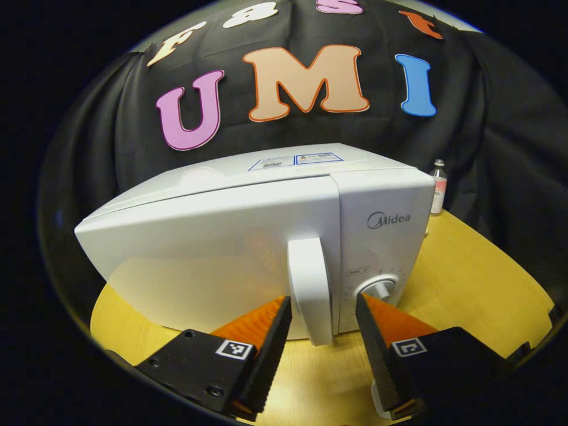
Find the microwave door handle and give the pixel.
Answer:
(309,287)

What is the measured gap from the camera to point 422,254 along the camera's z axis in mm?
320

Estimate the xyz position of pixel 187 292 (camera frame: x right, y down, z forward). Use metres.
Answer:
(-0.097, 0.085, 0.152)

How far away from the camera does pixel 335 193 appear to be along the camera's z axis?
0.10 m

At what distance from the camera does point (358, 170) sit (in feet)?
0.38

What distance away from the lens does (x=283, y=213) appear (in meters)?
0.10

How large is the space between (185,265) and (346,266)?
125 mm

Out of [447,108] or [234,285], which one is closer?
[234,285]

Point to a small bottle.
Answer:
(438, 188)

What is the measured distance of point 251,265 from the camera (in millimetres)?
127

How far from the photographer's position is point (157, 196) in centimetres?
13.7

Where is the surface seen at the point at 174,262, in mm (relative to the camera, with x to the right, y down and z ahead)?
(-92, 44, 132)

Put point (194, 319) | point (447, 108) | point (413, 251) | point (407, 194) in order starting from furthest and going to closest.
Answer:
point (447, 108), point (194, 319), point (413, 251), point (407, 194)

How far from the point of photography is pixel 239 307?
0.15m

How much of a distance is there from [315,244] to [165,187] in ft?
0.51

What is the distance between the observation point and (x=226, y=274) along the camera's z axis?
132 millimetres

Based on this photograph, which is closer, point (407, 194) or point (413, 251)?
point (407, 194)

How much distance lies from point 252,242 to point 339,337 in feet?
0.69

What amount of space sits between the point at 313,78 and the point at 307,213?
0.54 m
